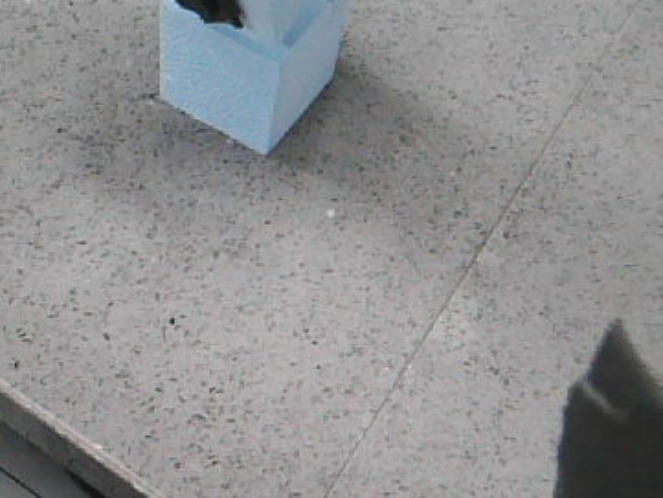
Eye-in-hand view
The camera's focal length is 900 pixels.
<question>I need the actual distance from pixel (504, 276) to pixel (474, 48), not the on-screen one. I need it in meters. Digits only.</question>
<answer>0.136</answer>
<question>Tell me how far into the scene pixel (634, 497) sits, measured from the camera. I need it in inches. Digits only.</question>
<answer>3.9</answer>
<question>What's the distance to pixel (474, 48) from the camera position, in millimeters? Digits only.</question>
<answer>465</answer>
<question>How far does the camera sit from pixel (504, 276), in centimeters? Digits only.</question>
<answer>38.9</answer>
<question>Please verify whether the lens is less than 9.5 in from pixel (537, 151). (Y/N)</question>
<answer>N.</answer>
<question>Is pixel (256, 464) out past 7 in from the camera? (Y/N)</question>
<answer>Y.</answer>
